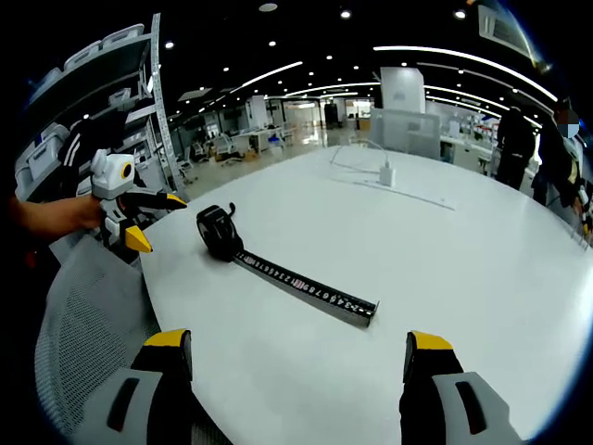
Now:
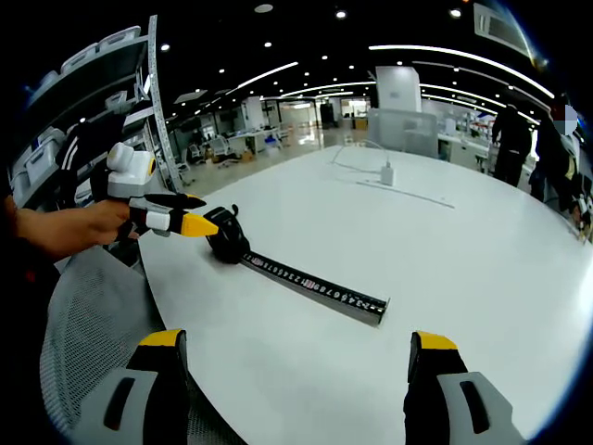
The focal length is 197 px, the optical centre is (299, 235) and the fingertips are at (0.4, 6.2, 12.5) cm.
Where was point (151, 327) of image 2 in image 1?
[147, 324]
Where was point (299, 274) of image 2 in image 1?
[289, 274]
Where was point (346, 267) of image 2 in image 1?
[337, 268]
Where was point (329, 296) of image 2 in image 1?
[318, 296]
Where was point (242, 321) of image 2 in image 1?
[232, 319]
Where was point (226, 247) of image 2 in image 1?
[220, 246]
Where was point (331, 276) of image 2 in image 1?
[321, 277]
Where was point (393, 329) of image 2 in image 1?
[383, 332]
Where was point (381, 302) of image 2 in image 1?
[370, 304]
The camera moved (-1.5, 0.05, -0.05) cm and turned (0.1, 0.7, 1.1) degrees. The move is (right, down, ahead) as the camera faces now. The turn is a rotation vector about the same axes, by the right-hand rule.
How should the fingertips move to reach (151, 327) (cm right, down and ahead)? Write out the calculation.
Match in image 1: (147, 324)
Lens distortion: too large to triangulate
Estimated depth ≈ 22.0 cm
Right of the camera ≈ -23.5 cm
Down from the camera ≈ 14.6 cm
From the fingertips = (right, down, depth) - fingertips = (-23.5, 14.6, 22.0) - (0.4, 6.2, 12.5) = (-23.9, 8.4, 9.5) cm
Would the fingertips close on that exact spot? no
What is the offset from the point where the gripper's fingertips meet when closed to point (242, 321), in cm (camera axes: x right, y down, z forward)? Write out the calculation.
Match in image 1: (232, 319)
Lens distortion: too large to triangulate
Estimated depth ≈ 22.4 cm
Right of the camera ≈ -7.2 cm
Down from the camera ≈ 10.8 cm
From the fingertips = (right, down, depth) - fingertips = (-7.2, 10.8, 22.4) - (0.4, 6.2, 12.5) = (-7.6, 4.6, 9.9) cm
Would the fingertips close on that exact spot? no
